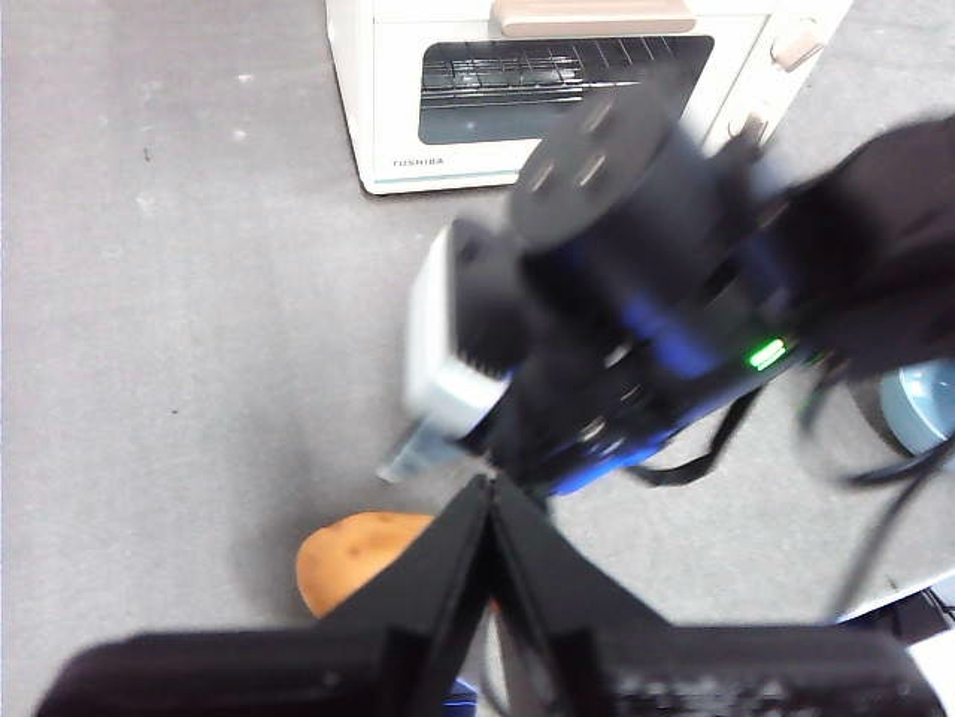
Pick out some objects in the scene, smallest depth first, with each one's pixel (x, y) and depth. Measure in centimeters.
- white toaster oven: [436, 94], 47.8 cm
- light blue bowl: [918, 402], 49.0 cm

